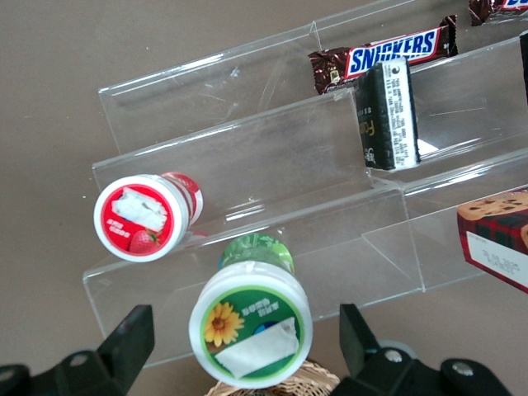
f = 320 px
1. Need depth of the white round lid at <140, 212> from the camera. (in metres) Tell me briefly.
I'd say 0.192 metres.
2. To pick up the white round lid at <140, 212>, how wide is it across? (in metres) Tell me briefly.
I'd say 0.054 metres.
